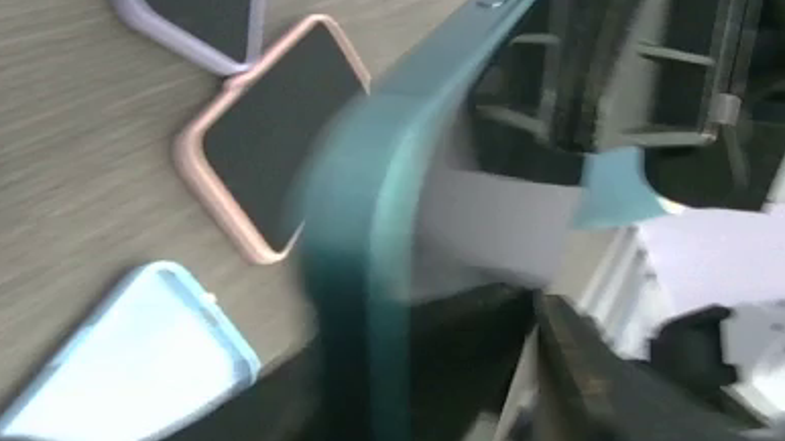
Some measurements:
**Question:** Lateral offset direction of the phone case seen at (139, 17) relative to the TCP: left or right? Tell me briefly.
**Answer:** Going by the photo, left.

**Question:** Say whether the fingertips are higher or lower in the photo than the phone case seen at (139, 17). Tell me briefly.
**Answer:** In the photo, the fingertips appear lower than the phone case seen at (139, 17).

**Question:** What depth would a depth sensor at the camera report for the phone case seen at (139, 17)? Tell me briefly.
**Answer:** Around 341 mm.

